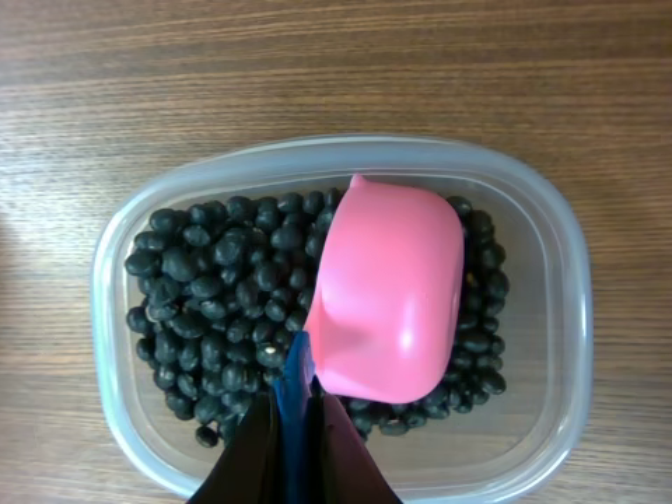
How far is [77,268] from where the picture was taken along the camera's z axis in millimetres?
224

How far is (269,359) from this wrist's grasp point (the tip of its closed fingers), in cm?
6.1

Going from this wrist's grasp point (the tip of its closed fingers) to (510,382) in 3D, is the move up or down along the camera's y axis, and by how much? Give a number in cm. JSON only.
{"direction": "down", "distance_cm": 2.6}

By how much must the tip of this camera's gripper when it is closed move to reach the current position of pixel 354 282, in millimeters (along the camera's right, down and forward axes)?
(13, -26, 39)

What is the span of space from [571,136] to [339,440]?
190 mm

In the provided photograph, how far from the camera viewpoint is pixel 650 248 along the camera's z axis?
0.211 metres

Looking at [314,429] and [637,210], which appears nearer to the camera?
[314,429]

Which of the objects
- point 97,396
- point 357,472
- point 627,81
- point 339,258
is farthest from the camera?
point 97,396

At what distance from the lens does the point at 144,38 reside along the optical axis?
21.4 centimetres

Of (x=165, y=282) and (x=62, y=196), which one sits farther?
(x=62, y=196)

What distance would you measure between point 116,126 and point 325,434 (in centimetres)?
20.2

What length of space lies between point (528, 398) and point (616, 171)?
0.358ft

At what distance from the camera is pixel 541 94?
0.208 metres

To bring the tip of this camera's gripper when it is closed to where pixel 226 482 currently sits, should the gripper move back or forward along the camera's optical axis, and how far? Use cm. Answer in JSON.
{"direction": "back", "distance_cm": 3.6}

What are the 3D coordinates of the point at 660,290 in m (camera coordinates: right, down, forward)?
(0.143, 0.017, 0.212)

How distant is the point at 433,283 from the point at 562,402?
6.0 centimetres

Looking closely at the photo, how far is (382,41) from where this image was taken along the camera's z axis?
8.23 inches

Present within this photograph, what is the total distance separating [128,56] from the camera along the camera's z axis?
0.705ft

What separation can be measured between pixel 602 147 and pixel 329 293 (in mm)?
151

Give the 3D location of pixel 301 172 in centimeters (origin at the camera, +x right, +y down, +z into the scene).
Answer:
(-1.1, -2.5, 14.6)

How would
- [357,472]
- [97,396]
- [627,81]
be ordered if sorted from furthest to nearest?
[97,396]
[627,81]
[357,472]

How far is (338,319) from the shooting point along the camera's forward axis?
13.5cm

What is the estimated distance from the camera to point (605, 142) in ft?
0.684

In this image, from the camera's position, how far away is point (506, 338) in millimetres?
216

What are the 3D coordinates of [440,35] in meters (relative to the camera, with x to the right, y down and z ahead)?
(0.046, -0.097, 0.208)

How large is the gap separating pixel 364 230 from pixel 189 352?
2.89 inches

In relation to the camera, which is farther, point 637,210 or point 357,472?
point 637,210
